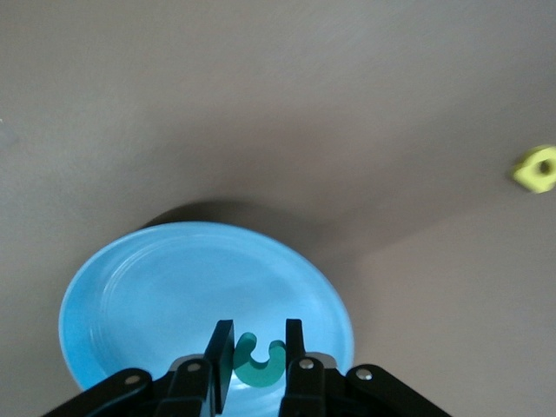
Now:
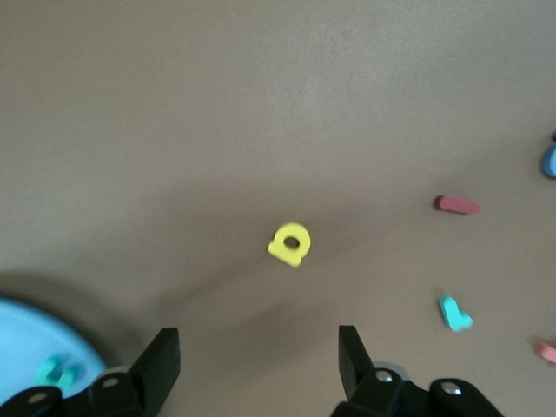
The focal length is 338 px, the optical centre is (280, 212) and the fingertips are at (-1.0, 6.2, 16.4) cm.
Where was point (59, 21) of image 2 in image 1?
out of view
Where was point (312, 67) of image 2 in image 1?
out of view
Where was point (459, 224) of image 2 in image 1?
out of view
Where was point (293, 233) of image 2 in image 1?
[550, 155]
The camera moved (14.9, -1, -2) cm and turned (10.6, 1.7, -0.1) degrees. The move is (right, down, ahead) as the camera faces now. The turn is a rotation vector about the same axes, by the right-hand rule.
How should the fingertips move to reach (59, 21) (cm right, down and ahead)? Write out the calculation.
In image 1: out of view, so can't triangulate
Depth by eye ≈ 20.2 cm
Right of the camera ≈ -13.4 cm
Down from the camera ≈ -11.6 cm
Offset = (right, down, depth) - fingertips = (-13.4, -11.6, 20.2) - (-1.0, 6.2, 16.4) = (-12.4, -17.8, 3.8) cm
Is that point where the fingertips would close? no
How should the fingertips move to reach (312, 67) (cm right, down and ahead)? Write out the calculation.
In image 1: out of view, so can't triangulate
Depth by eye ≈ 21.3 cm
Right of the camera = (x - centre x) × depth / focal length = (312 - 280) × 21.3 / 338 = 2.0 cm
Down from the camera = (y - centre y) × depth / focal length = (67 - 212) × 21.3 / 338 = -9.1 cm
Offset = (right, down, depth) - fingertips = (2.0, -9.1, 21.3) - (-1.0, 6.2, 16.4) = (3.0, -15.3, 4.9) cm
Is that point where the fingertips would close? no
